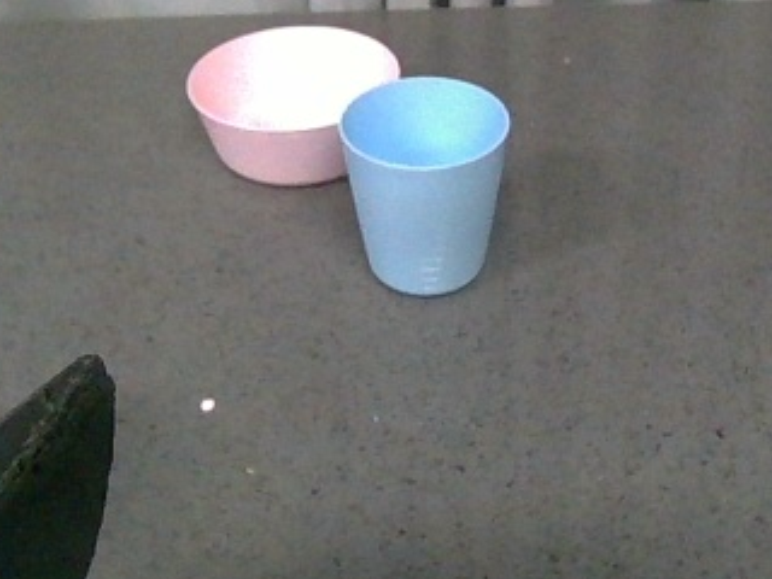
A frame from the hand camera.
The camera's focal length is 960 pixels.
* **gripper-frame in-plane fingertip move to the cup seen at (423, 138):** Left: 1.1 cm / down: 15.5 cm
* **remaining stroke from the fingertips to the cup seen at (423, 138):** 33.6 cm
